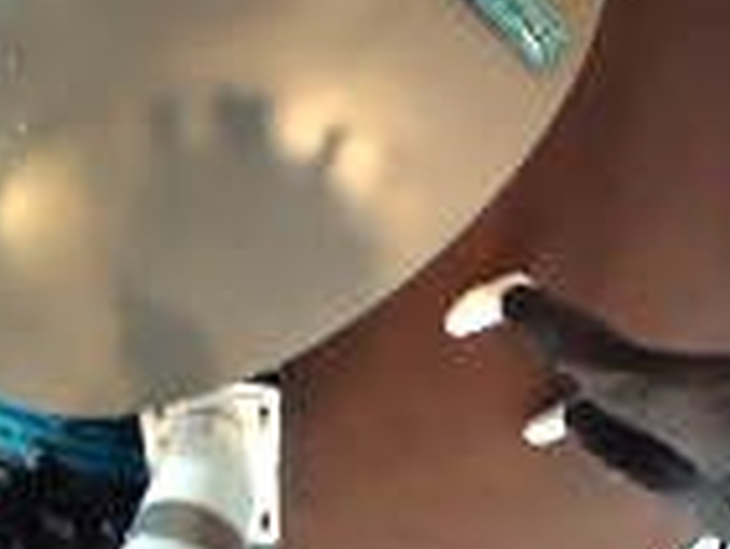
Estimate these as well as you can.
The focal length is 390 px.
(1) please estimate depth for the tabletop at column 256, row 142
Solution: 28.2 cm.
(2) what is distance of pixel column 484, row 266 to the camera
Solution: 109.0 cm.
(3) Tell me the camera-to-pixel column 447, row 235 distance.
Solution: 29.9 cm.
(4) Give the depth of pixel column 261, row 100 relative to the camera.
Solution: 27.7 cm.
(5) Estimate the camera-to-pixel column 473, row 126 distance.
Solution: 28.8 cm.
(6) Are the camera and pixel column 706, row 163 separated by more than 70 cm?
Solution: Yes.
